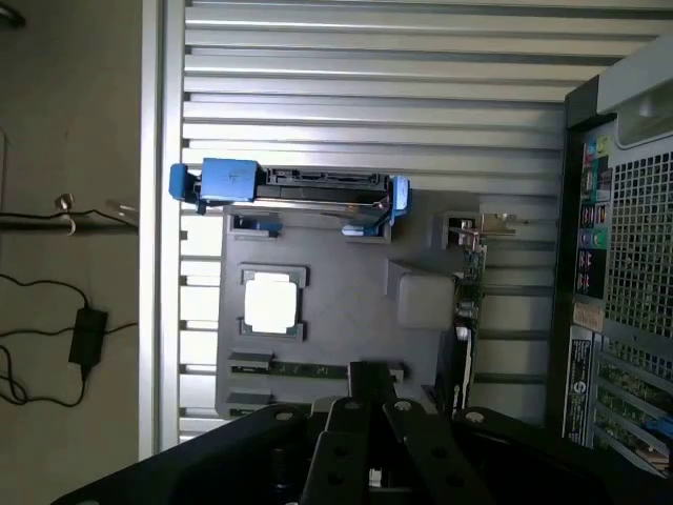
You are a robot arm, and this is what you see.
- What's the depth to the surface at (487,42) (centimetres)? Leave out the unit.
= 35.2
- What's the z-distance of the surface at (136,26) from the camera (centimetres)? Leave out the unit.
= 122.2
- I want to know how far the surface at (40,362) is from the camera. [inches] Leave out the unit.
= 49.3
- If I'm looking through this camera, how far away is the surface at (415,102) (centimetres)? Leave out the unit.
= 35.6
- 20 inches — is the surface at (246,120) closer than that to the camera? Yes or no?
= yes
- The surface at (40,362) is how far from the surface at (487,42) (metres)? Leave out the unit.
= 1.461
